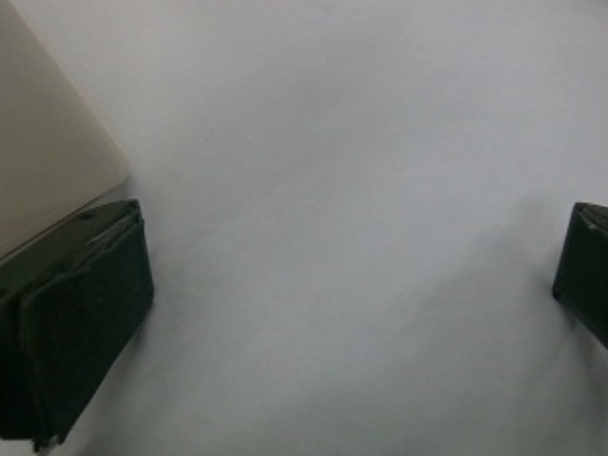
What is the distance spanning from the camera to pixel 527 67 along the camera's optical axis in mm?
120

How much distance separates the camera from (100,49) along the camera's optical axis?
123 mm

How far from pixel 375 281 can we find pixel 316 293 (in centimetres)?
1.3

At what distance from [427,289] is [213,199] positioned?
0.05m

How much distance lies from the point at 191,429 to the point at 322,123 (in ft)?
0.25

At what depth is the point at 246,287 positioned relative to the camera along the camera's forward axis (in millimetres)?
94

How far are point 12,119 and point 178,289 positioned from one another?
0.144 ft

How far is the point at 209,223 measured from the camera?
100 mm

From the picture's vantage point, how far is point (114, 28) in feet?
0.41

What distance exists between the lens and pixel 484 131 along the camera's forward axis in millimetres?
111

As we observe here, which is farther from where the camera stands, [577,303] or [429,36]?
[429,36]

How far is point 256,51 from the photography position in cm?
12.2

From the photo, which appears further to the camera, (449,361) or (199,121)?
(199,121)

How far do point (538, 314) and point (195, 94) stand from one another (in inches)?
4.00

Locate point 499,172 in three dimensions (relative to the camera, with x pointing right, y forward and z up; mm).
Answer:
(50, 105, 14)

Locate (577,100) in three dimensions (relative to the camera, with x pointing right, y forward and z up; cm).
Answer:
(7.8, 11.5, 3.6)

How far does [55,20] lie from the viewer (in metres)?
0.13

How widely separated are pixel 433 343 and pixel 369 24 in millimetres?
94

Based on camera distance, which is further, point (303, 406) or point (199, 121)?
point (199, 121)

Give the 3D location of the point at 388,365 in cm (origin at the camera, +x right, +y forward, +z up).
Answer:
(1.8, 8.7, -2.9)

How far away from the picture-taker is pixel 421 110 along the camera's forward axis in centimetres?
11.3
